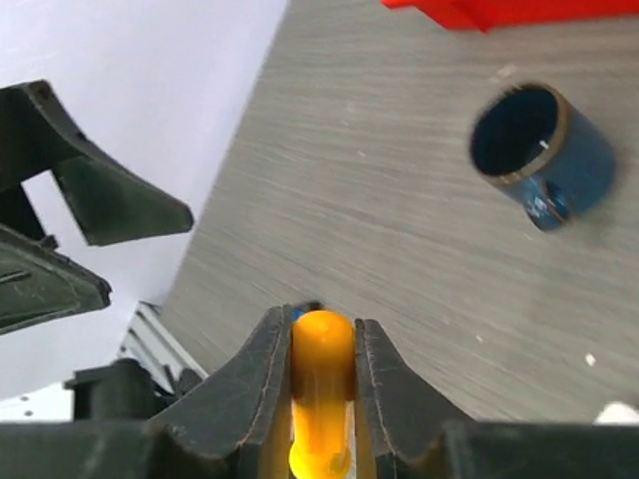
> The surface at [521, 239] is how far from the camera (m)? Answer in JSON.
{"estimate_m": 0.396}
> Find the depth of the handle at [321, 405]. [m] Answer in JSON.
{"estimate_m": 0.131}
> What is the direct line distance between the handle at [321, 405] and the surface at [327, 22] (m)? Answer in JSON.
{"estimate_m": 0.643}
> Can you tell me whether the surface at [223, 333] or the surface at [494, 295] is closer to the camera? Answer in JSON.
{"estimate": "surface at [494, 295]"}
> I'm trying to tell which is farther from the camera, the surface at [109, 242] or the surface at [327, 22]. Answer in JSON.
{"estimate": "surface at [327, 22]"}
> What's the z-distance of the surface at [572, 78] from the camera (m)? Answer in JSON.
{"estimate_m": 0.405}
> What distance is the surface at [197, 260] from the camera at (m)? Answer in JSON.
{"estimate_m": 0.767}
